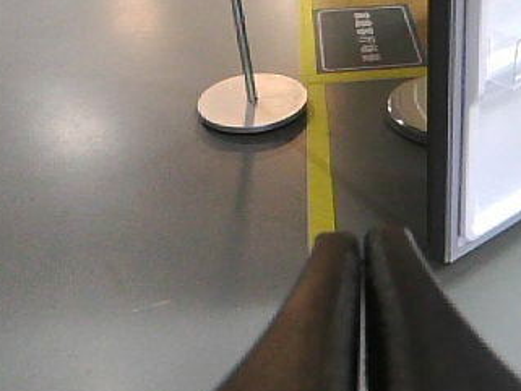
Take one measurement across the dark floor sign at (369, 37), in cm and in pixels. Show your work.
Real span ≈ 28.8 cm
Edges: (318, 41), (416, 34)
Span in pixels = √((416 - 318)² + (41 - 34)²) = 98 px
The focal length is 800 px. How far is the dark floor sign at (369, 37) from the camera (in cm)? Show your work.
Depth = focal length · real span / span in pixels = 800 · 28.8 / 98 = 235.1 cm
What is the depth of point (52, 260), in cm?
152.8
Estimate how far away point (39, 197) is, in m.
1.713
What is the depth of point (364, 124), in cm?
190.0
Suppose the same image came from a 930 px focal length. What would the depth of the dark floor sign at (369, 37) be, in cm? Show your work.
Depth = focal length · real span / span in pixels = 930 · 28.8 / 98 = 273.3 cm
